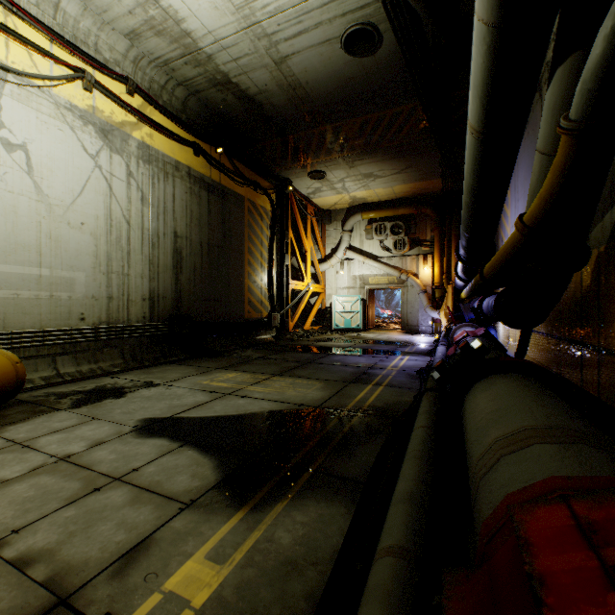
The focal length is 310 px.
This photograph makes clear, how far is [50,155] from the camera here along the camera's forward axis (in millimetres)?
5738

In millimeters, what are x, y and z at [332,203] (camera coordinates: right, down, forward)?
(1367, -5817, 17156)

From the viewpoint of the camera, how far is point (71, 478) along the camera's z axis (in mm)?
2416

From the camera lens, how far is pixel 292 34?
6.55 meters

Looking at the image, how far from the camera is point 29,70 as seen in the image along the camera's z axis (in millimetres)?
5449

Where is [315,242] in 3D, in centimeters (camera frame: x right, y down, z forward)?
(50, -396, 1880)

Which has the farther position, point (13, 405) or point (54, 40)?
point (54, 40)

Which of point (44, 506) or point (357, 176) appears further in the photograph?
point (357, 176)

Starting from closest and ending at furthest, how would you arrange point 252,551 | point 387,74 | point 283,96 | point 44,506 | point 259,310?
point 252,551 → point 44,506 → point 387,74 → point 283,96 → point 259,310

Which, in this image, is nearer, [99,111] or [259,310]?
[99,111]

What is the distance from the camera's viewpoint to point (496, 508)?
1.10 meters

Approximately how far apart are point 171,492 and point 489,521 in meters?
2.07

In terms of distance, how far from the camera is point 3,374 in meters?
3.86

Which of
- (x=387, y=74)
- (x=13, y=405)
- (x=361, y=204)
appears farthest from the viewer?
(x=361, y=204)

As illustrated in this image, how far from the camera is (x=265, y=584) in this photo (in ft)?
4.88

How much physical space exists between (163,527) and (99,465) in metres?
1.15

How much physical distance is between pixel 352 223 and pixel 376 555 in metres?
17.1

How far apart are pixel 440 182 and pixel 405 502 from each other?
15456 millimetres

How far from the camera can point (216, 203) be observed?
9.84 m

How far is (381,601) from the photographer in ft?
3.54

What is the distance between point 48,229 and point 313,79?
6951 mm

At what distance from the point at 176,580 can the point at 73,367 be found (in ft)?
19.6

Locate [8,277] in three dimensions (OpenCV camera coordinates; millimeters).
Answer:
(-5050, -511, 5188)
